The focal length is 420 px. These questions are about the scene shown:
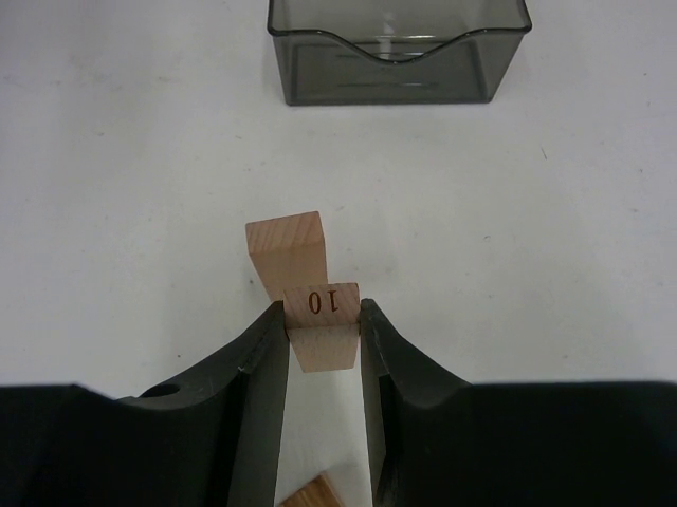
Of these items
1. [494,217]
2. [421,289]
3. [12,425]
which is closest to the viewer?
[12,425]

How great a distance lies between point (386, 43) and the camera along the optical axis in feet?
1.088

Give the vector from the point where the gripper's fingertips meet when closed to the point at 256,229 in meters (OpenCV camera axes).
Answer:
(-0.027, -0.030, 0.013)

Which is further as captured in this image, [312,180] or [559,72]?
[559,72]

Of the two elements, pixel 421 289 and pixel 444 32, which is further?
pixel 444 32

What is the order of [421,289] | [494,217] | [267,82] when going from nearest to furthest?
[421,289] < [494,217] < [267,82]

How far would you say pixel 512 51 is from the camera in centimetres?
26.4

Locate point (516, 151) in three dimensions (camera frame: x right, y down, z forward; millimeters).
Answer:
(122, -73, 287)

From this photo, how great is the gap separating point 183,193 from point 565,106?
0.917 feet

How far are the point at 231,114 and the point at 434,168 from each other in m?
0.151

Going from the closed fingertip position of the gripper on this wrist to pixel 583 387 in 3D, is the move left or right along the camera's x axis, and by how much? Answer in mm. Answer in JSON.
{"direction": "right", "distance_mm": 25}

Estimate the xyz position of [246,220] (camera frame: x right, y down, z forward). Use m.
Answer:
(-0.059, -0.023, 0.265)

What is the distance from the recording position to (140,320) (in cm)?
23.8

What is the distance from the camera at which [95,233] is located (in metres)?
0.261

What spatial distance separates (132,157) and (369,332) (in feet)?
0.810

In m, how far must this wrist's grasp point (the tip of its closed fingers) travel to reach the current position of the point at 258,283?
0.107

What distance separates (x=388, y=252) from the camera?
0.255 metres

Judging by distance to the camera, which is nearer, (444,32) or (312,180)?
(312,180)

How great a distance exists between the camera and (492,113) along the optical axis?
11.91 inches

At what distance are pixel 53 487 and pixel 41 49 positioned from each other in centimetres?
41.5

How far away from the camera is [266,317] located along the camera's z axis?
125 millimetres

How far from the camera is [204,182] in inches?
10.92

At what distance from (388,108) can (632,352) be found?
8.61 inches

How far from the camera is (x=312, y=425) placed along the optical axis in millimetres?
214

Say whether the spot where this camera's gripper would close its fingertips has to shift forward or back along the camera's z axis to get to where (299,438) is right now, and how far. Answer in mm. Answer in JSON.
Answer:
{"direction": "forward", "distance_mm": 62}

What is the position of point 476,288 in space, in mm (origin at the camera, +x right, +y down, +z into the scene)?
(80, 19, 245)

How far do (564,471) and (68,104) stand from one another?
0.377 metres
